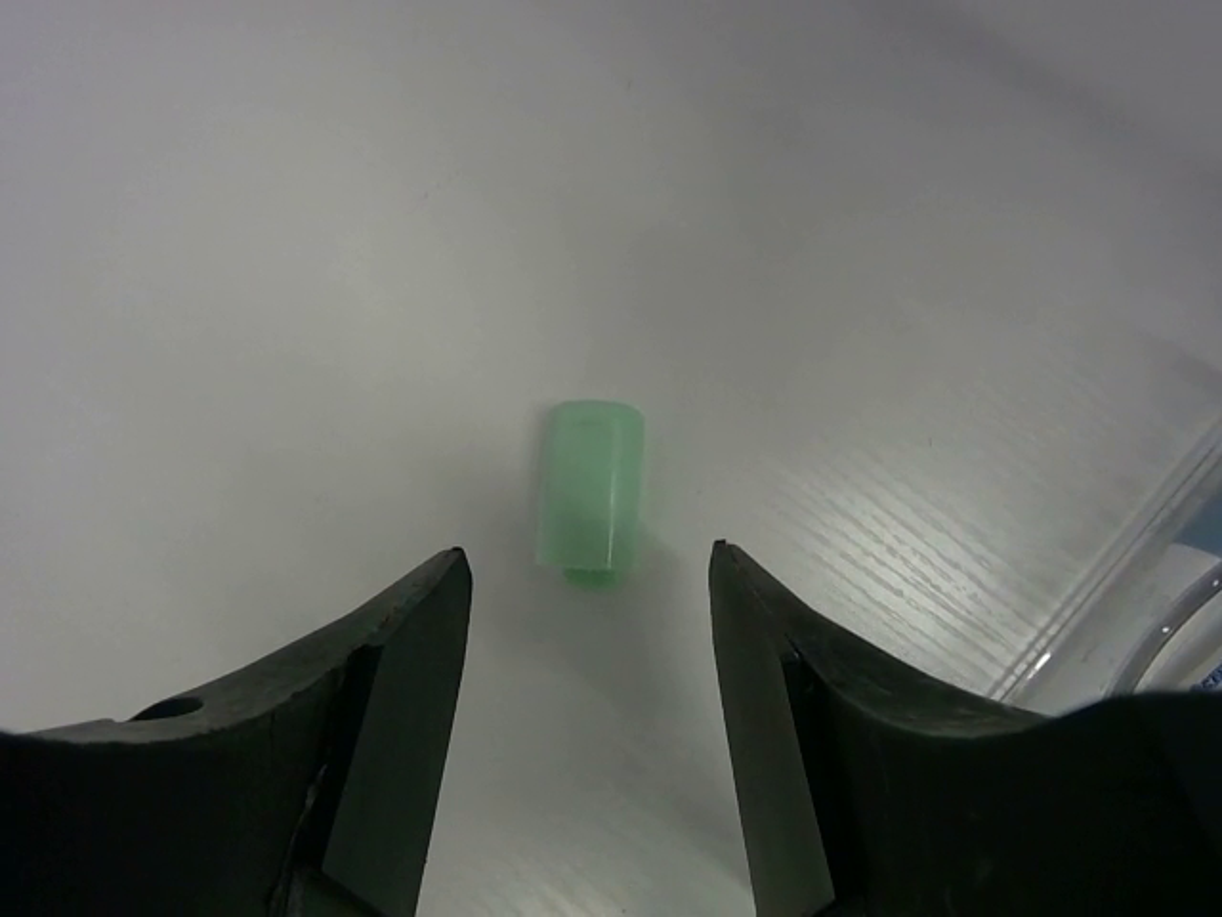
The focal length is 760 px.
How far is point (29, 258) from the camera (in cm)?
21.6
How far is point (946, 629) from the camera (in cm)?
17.9
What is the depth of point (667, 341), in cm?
19.6
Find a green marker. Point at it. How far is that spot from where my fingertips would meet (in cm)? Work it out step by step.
Where the fingertips would meet: at (588, 561), depth ≈ 14.9 cm
Green marker: at (596, 438), depth ≈ 18.9 cm
Ahead = object depth - fingertip depth = 18.9 - 14.9 = 4.0 cm
Right of the fingertips ≈ 0.1 cm
Down from the fingertips ≈ -2.6 cm
Distance = √(ahead² + right² + down²) = √(4.0² + 0.1² + (-2.6)²) = 4.8 cm
